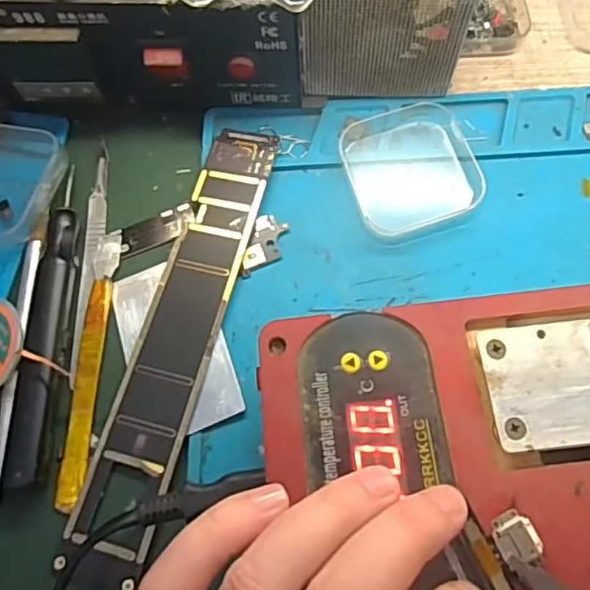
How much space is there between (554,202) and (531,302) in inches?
3.69

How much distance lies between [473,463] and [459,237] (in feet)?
0.391

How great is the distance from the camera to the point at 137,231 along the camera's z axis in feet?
0.985

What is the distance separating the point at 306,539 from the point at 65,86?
0.773 feet

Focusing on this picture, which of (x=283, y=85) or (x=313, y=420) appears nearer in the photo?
(x=313, y=420)

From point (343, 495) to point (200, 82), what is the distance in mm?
204

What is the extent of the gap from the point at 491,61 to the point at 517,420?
219 millimetres

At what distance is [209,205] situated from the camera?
0.960 ft

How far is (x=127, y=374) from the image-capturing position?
276mm

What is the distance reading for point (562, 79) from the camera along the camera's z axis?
31.4cm

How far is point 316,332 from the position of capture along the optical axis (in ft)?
0.720

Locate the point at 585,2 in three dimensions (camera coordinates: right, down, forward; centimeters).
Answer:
(18.1, -18.1, 32.6)

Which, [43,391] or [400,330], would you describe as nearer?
[400,330]

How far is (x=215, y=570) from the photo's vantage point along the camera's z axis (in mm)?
178

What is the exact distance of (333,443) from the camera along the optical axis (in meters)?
0.209

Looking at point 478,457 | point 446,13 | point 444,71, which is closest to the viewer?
point 478,457

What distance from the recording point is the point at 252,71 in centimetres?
27.1

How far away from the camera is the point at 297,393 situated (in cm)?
21.4

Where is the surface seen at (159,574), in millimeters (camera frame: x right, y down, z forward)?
(-36, 73, 177)

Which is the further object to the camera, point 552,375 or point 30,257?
point 30,257

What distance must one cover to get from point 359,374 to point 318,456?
0.030 meters

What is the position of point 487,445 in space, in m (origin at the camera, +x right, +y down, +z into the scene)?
(0.065, 0.048, 0.206)

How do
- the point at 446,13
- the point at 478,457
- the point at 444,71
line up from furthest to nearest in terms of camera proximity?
the point at 444,71, the point at 446,13, the point at 478,457
